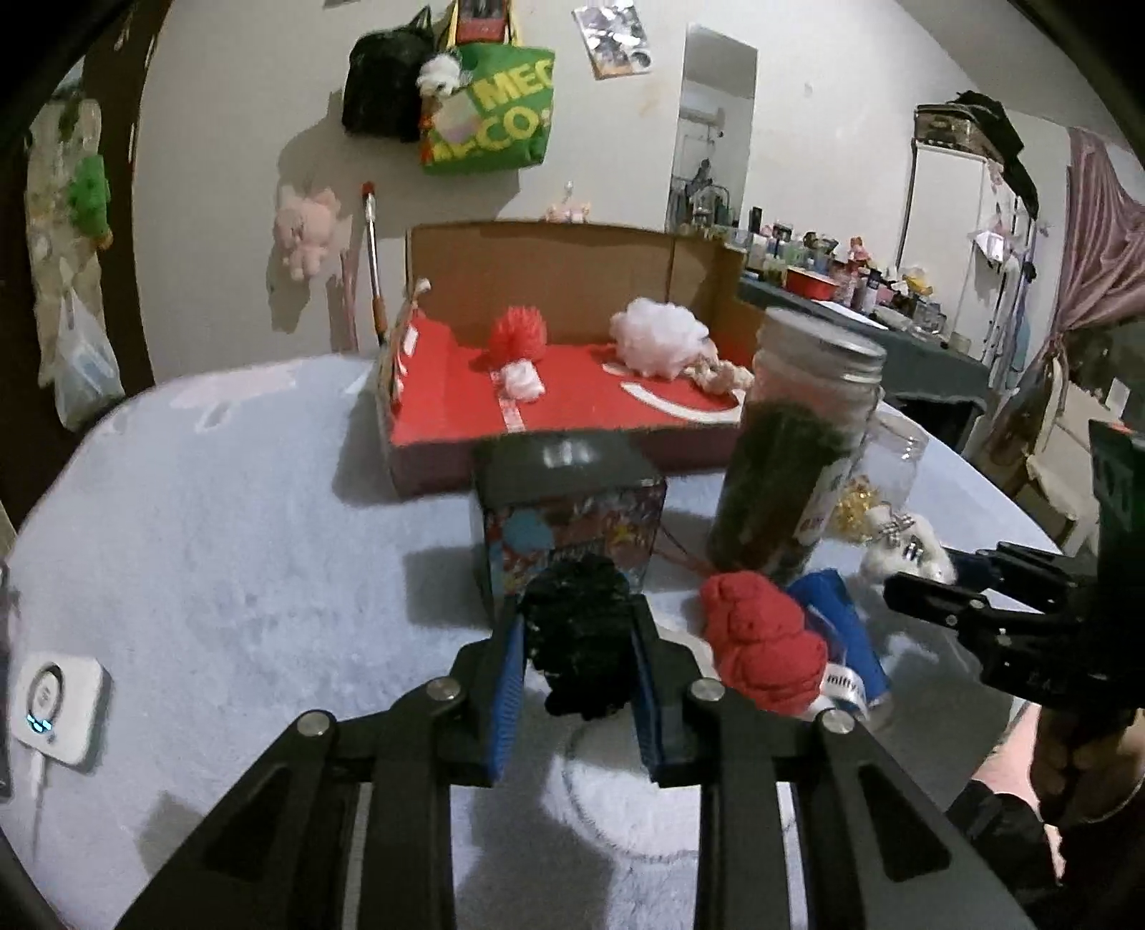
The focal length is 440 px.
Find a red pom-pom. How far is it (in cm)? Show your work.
Position in the image: (519, 334)
Edge pixels: (489, 338), (546, 338)
Apparent size = 546 - 489 = 57 px
Real size ≈ 5.1 cm
Distance = focal length * real size / apparent size = 440 * 5.1 / 57 = 39.4 cm
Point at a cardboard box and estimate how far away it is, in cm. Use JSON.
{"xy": [578, 272], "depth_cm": 42.0}
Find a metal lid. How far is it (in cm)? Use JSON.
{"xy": [809, 340], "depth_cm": 13.8}
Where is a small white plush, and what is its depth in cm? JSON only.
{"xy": [662, 340], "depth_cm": 38.2}
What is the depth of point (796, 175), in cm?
114.7
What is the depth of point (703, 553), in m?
0.22
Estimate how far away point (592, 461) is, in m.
0.16
